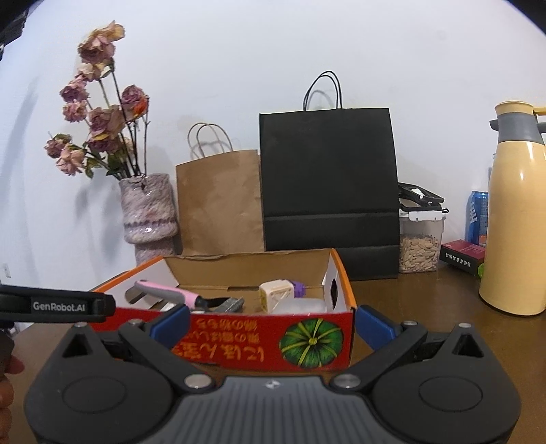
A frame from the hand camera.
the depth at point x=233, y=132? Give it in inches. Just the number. 21
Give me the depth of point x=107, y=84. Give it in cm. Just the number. 53
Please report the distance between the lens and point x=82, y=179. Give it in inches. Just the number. 25
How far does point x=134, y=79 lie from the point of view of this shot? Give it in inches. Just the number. 21
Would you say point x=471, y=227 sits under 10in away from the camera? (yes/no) No.
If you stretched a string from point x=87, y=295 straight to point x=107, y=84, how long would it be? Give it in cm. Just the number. 79
